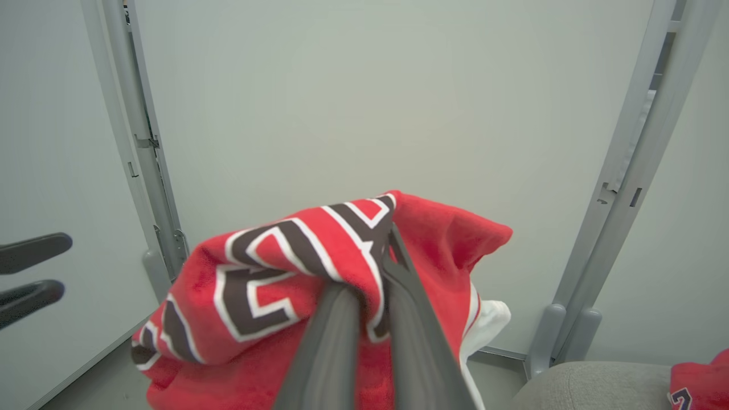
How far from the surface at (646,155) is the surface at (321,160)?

around 0.597m

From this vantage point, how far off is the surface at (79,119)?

around 0.523m

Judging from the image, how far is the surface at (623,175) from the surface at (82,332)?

around 1.123m

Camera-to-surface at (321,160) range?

around 0.617m

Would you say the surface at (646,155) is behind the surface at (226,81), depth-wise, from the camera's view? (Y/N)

N

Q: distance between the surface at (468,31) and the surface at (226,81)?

around 0.493m

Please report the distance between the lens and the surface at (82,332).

around 0.579m

